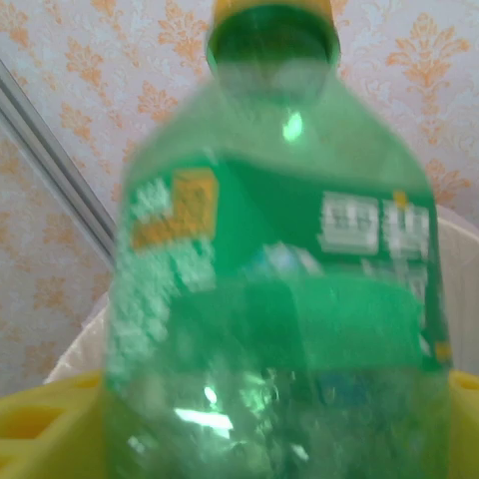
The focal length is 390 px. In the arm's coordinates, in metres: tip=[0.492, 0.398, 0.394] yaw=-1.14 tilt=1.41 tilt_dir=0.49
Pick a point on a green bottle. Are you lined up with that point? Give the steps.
Green bottle: at (278, 349)
Going straight down, the gripper lands at: (279, 383)
Offset right in the picture ≈ 0.013 m
Offset up in the picture ≈ -0.022 m (as if seen from straight overhead; perspective puts the point's pixel above the landing spot)
Picture right, in the arm's axes = (cos(yaw), sin(yaw)) = (cos(-1.14), sin(-1.14)) = (0.418, -0.909)
Picture up, in the arm's axes = (-sin(yaw), cos(yaw)) = (0.909, 0.418)
Move = offset right × picture right + offset up × picture up = 0.013 × (0.418, -0.909) + (-0.022) × (0.909, 0.418) = (-0.015, -0.021) m
Target = tip + move = (0.492, 0.398) + (-0.015, -0.021) = (0.477, 0.377) m
Distance to move = √((-0.015)² + (-0.021)²) = 0.026 m
Lined up (within 0.02 m)? 0.026 ≥ 0.02, so no
